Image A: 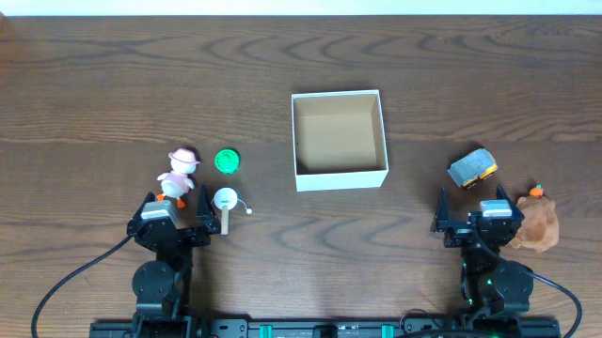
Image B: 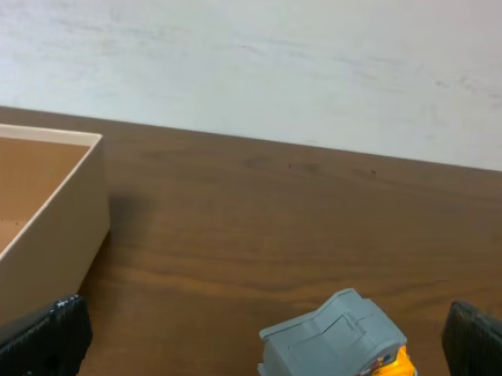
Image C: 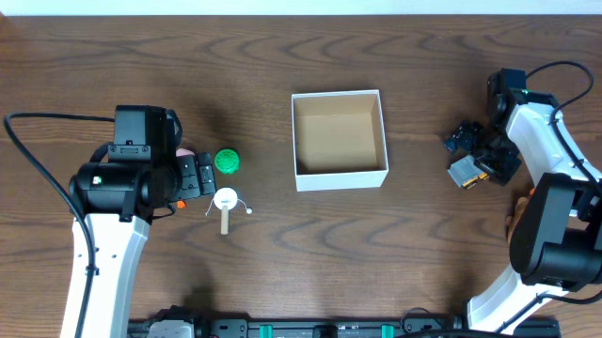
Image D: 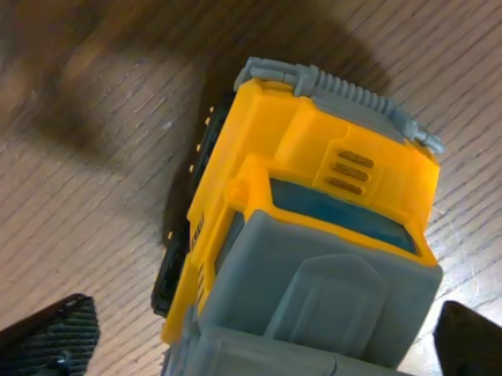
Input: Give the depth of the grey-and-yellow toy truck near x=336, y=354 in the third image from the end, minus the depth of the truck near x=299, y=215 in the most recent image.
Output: 14.7 centimeters.
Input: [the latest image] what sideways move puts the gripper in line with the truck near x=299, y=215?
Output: Right: 0.7 centimeters.
